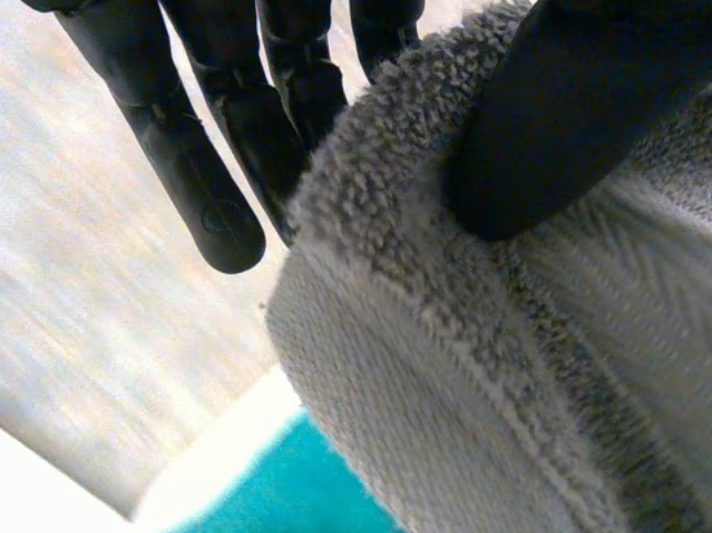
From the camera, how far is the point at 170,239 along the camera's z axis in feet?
1.813

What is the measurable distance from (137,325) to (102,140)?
7.86 inches

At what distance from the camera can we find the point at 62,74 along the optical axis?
0.501 m

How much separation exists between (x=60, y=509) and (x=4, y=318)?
0.203m

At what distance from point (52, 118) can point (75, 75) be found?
4.9cm

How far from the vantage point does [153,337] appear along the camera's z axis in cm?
56.8

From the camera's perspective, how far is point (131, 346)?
564 millimetres

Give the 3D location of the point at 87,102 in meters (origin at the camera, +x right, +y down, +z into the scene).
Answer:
(-0.271, -0.165, 0.510)

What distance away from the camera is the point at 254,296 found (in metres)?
0.585

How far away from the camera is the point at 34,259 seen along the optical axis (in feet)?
1.727

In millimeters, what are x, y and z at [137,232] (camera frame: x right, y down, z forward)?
(-232, -37, 544)

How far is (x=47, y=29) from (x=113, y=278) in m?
0.254

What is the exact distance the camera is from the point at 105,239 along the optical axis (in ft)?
1.765

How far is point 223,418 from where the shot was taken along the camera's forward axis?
601 millimetres

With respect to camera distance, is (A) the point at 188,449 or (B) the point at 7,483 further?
(A) the point at 188,449
